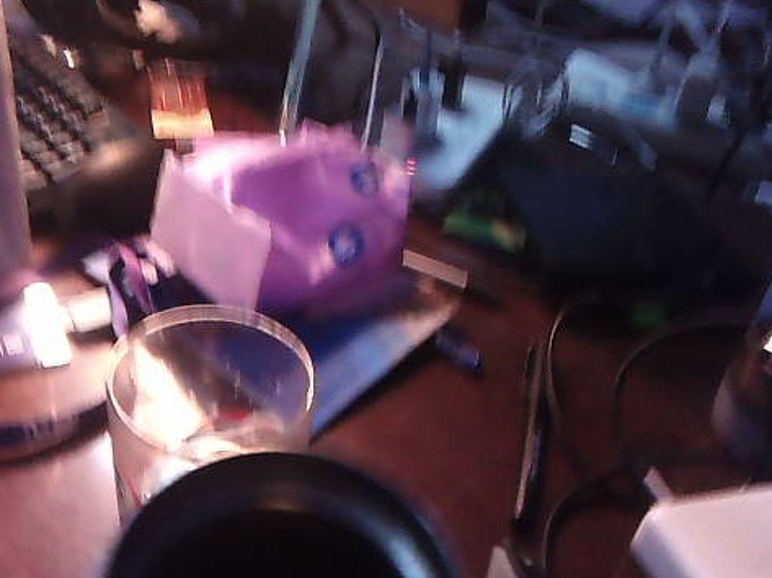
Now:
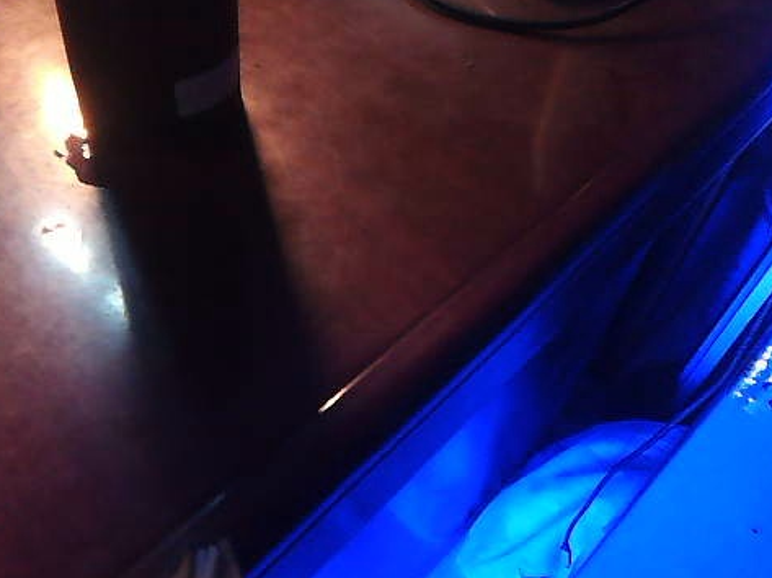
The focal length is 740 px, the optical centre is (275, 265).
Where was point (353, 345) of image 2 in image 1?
out of view
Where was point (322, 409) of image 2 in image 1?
out of view
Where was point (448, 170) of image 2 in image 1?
out of view
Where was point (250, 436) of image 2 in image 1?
out of view
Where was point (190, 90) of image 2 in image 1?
out of view
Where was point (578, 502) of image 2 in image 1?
out of view
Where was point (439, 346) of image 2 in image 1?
out of view
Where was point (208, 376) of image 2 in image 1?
out of view
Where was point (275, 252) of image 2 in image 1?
out of view
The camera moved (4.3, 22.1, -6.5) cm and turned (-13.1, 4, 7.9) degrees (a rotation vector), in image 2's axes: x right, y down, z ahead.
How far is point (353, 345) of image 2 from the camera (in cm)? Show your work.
Match in image 1: out of view, so can't triangulate
Estimated depth ≈ 21.7 cm
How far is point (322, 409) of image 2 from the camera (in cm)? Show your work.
Match in image 1: out of view, so can't triangulate
Estimated depth ≈ 20.1 cm
